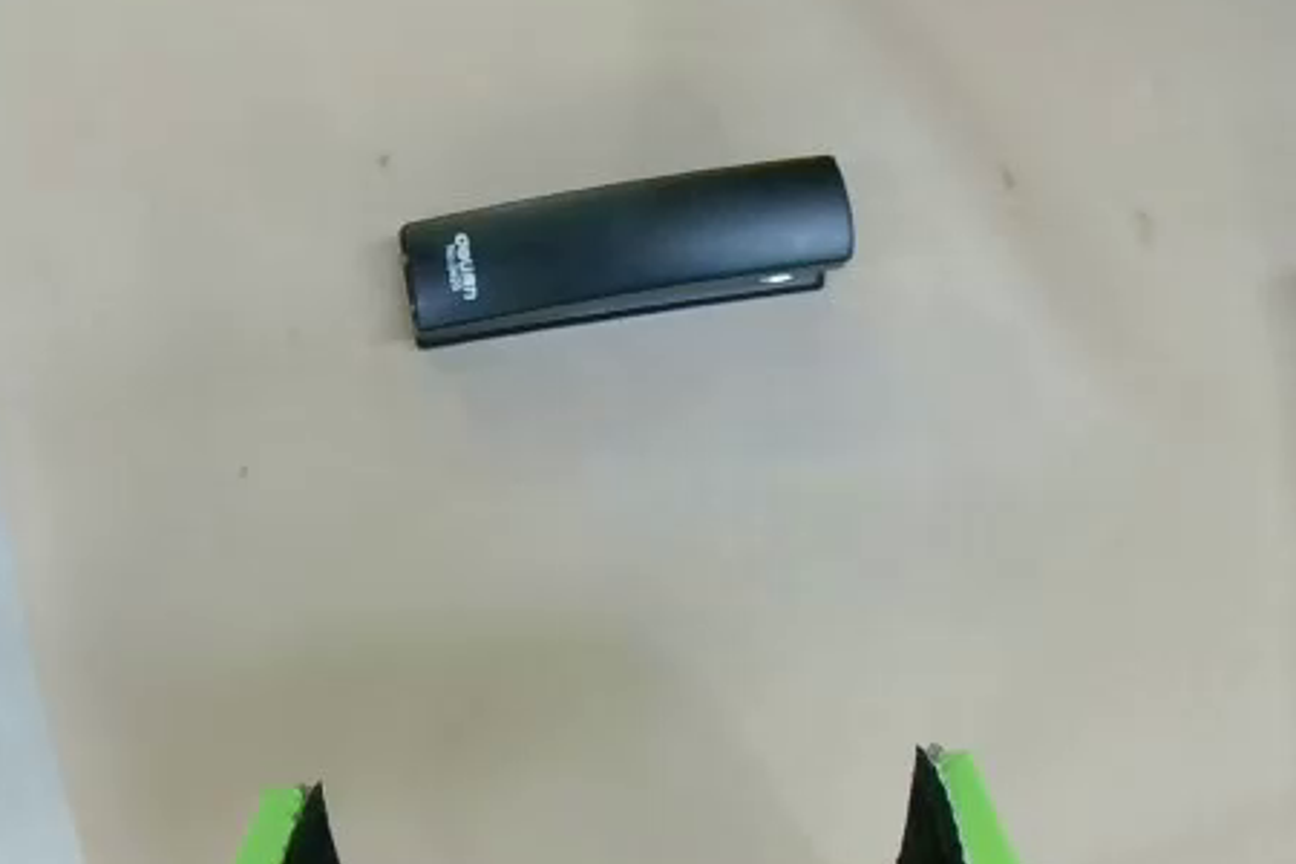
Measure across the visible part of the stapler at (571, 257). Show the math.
True size ≈ 11.2 cm
Edge pixels: (407, 283), (851, 215)
Size in the image = √((851 − 407)² + (283 − 215)²) = 449 px
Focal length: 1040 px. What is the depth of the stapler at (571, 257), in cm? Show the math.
Distance from the camera = focal length × true size / size in the image = 1040 × 11.2 / 449 = 25.9 cm
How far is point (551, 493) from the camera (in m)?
0.30
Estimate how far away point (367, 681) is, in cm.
29.5
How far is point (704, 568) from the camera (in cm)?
30.1
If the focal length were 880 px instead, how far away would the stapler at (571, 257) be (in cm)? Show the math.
Distance from the camera = focal length × true size / size in the image = 880 × 11.2 / 449 = 22.0 cm
